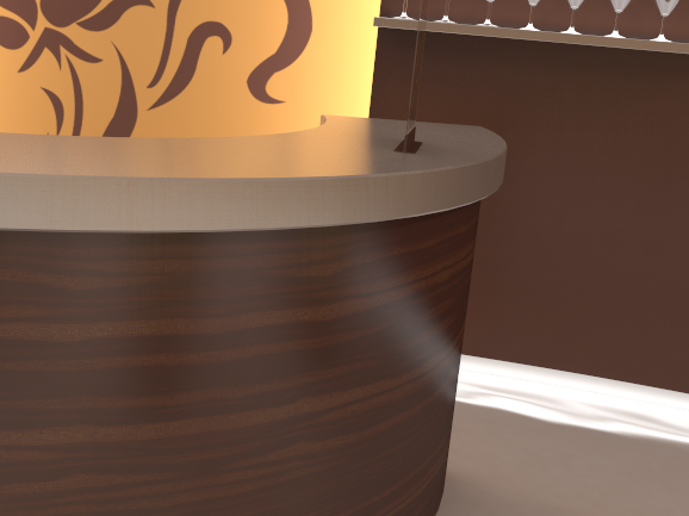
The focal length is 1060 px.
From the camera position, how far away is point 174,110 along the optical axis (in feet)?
16.2

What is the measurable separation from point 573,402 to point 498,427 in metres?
0.49

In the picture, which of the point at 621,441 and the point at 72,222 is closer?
the point at 72,222

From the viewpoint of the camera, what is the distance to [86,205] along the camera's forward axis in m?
1.79

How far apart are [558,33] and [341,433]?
2.04 meters

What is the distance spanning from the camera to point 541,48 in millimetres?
4063

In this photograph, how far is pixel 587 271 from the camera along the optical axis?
4.20 meters

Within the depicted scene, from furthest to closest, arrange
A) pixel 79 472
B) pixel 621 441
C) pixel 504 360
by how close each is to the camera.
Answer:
pixel 504 360, pixel 621 441, pixel 79 472

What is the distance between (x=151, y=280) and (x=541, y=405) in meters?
2.56

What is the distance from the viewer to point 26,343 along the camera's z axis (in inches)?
73.3

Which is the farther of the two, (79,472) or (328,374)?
(328,374)

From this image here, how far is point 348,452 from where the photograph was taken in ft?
7.73

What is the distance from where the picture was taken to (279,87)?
194 inches

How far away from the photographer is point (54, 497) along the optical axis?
6.41ft

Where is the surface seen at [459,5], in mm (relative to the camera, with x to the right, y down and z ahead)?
(440, -971, 4078)

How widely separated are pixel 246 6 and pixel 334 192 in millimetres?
2987

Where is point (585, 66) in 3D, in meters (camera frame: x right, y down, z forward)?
(0.90, -0.72, 4.05)

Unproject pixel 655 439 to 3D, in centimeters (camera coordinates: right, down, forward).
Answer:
(112, 65, 397)

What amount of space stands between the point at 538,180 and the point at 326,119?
1322 mm

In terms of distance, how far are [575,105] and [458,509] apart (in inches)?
66.0

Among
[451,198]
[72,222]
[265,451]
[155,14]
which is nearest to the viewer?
[72,222]

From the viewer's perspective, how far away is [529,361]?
4.32 metres

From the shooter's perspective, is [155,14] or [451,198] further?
[155,14]
